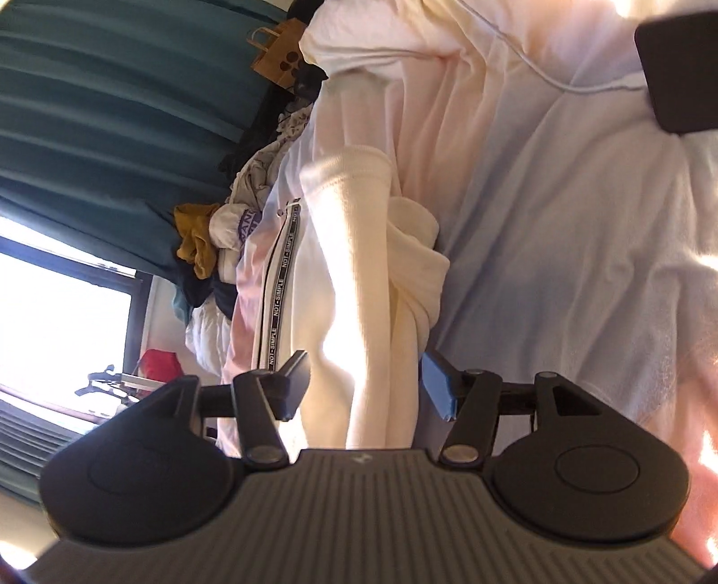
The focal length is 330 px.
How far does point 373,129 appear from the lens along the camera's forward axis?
1.049 feet

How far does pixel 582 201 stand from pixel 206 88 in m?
1.59

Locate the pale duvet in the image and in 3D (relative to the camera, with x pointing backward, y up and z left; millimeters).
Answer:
[561, 215], at (-167, 37, -114)

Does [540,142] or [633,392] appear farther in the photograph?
[540,142]

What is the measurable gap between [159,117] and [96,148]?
322 millimetres

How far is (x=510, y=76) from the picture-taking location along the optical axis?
0.681ft

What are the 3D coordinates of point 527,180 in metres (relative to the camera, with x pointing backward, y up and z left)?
(-0.190, 0.063, -0.104)

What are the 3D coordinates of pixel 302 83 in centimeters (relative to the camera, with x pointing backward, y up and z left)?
(-78.9, 53.5, 17.2)

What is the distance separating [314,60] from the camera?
556mm

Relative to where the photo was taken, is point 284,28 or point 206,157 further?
point 206,157

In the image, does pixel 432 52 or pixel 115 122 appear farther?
pixel 115 122

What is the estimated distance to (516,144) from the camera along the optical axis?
0.20m

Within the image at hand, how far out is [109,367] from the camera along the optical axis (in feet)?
3.01

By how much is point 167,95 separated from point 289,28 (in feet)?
2.04

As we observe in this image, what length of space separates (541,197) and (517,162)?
1.32 inches

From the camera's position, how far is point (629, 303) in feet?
0.41

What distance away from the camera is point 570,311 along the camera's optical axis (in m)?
0.15

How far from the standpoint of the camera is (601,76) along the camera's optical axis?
150 mm
